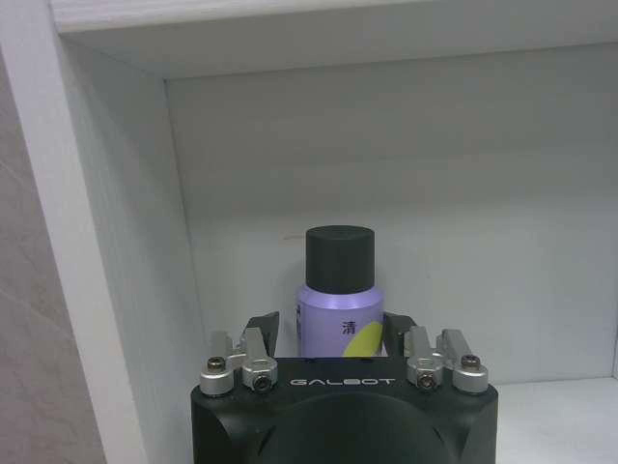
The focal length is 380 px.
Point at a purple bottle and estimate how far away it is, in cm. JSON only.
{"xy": [340, 313], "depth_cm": 17.8}
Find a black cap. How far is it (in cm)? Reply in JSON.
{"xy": [340, 250], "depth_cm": 17.7}
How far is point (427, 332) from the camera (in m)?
0.25
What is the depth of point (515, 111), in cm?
21.4
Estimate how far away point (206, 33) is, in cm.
13.5
